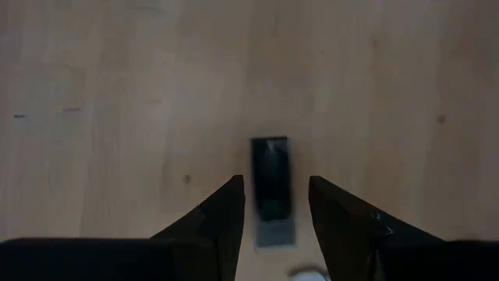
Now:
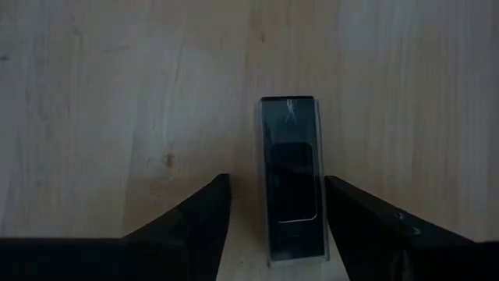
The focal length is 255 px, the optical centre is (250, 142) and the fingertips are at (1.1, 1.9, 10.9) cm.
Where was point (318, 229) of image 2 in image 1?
[289, 226]
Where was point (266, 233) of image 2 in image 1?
[254, 229]
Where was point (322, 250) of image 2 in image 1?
[292, 241]
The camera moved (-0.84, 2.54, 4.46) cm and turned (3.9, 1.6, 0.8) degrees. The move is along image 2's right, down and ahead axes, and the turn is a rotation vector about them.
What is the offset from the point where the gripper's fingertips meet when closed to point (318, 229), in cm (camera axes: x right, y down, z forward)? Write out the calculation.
Same point in image 1: (289, 226)
Lens distortion: small
Without the rotation = (289, 226) rotated by (-3.9, -1.6, -0.8) degrees = (284, 245)
Parallax in x = 284 − 318 = -34 px
Pixels from centre = 284 − 250 = 34 px
Depth = (focal length × move right − pixels from centre × move ahead) ÷ parallax = (255 × (-0.84) − 34 × 4.46) ÷ (-34) = (-214.2 − 151.64) ÷ (-34) = -365.84 ÷ (-34) = 10.8 cm
Right of the camera = (x − centre x) × depth ÷ focal length = (318 − 250) × 10.8 ÷ 255 = 2.9 cm
Down from the camera = (y − centre y) × depth ÷ focal length = (229 − 142) × 10.8 ÷ 255 = 3.7 cm
From the fingertips = (right, down, depth) − fingertips = (2.9, 3.7, 10.8) − (1.1, 1.9, 10.9) = (1.8, 1.8, -0.1) cm
Between the fingers? maybe
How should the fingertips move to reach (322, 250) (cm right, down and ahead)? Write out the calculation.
Same point in image 1: (292, 241)
Lens distortion: small
Without the rotation = (292, 241) rotated by (-3.9, -1.6, -0.8) degrees = (287, 260)
Parallax in x = 287 − 322 = -35 px
Pixels from centre = 287 − 250 = 37 px
Depth = (focal length × move right − pixels from centre × move ahead) ÷ parallax = (255 × (-0.84) − 37 × 4.46) ÷ (-35) = (-214.2 − 165.02) ÷ (-35) = -379.22 ÷ (-35) = 10.8 cm
Right of the camera = (x − centre x) × depth ÷ focal length = (322 − 250) × 10.8 ÷ 255 = 3.0 cm
Down from the camera = (y − centre y) × depth ÷ focal length = (250 − 142) × 10.8 ÷ 255 = 4.6 cm
From the fingertips = (right, down, depth) − fingertips = (3.0, 4.6, 10.8) − (1.1, 1.9, 10.9) = (1.9, 2.7, -0.1) cm
Between the fingers? no
